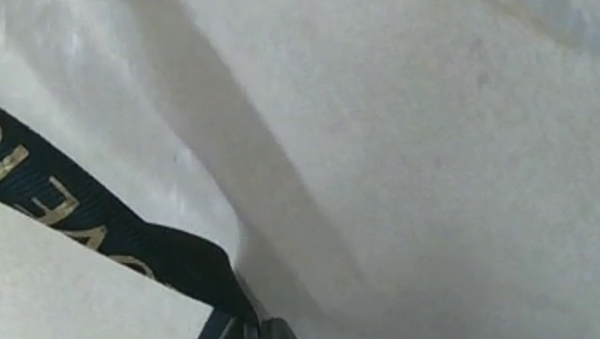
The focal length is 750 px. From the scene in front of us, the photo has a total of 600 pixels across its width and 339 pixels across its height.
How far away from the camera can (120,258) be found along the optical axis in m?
0.130

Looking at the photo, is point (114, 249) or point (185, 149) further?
point (185, 149)

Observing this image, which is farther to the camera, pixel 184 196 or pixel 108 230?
pixel 184 196

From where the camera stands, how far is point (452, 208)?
0.493ft

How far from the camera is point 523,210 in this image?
148mm

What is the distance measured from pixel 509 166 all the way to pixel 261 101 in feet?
0.165

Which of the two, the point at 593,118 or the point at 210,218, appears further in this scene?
the point at 210,218

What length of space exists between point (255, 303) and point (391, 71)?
0.191 feet

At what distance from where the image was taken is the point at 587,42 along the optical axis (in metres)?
0.138

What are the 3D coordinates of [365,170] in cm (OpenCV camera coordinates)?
(1.3, 0.0, 15.2)

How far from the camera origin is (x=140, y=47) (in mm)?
155

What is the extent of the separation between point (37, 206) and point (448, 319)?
8.5cm

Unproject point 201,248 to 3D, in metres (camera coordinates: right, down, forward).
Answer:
(-0.019, 0.015, 0.146)

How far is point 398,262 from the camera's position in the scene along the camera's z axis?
15.5 cm

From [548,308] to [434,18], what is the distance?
62 mm

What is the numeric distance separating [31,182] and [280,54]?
0.185 feet

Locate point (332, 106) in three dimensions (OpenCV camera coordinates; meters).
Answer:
(0.006, -0.013, 0.150)

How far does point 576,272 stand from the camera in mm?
149

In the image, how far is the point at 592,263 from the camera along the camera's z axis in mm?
148

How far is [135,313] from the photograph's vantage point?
0.559 feet
